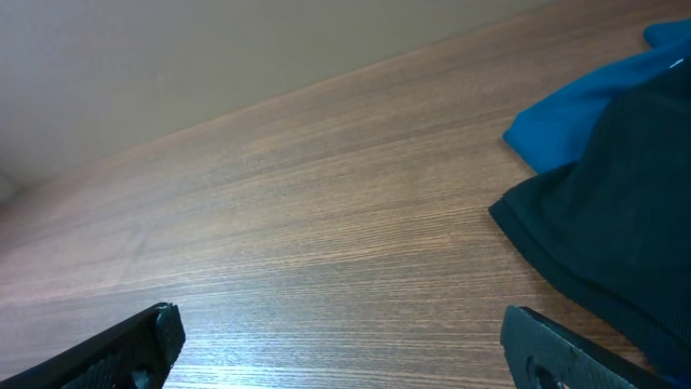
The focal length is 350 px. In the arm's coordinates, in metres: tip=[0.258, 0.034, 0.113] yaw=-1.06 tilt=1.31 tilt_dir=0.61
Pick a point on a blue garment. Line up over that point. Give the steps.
Blue garment: at (547, 134)
Spot straight below the gripper: below the image
Error right in the image ≈ 0.129 m
Error up in the image ≈ 0.187 m
Image right, in the arm's axes = (cos(yaw), sin(yaw)) = (cos(-1.06), sin(-1.06)) = (0.489, -0.872)
Image up, in the arm's axes = (-sin(yaw), cos(yaw)) = (0.872, 0.489)
Move = error right × image right + error up × image up = 0.129 × (0.489, -0.872) + 0.187 × (0.872, 0.489) = (0.226, -0.021) m
New position = tip + move = (0.258, 0.034) + (0.226, -0.021) = (0.484, 0.013) m
Distance to move = √(0.226² + (-0.021)²) = 0.227 m
Lined up before moving (within 0.02 m)? 0.227 ≥ 0.02, so no
